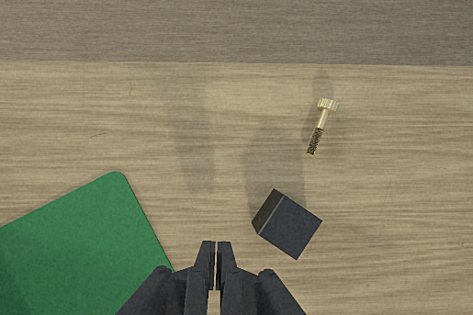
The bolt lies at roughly 18.2cm from the camera.
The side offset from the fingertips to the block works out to 4.2cm right.
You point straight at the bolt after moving 7.2cm right and 8.6cm up.
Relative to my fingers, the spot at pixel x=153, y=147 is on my left.
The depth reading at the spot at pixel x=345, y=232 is 19.3cm.
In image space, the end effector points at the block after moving up.
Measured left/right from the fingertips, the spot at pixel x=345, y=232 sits 9.3cm right.
